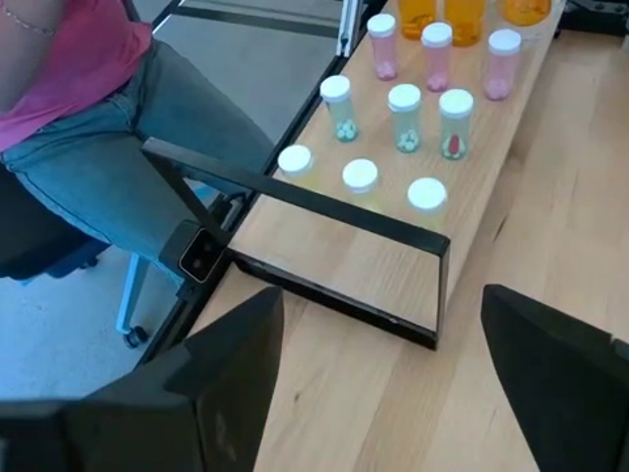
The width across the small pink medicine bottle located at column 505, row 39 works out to 2.8 cm.
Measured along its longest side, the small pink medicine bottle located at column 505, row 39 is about 6.5 cm.
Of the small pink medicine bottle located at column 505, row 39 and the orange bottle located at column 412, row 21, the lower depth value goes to the small pink medicine bottle.
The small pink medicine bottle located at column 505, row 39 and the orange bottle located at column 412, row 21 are 13.6 cm apart.
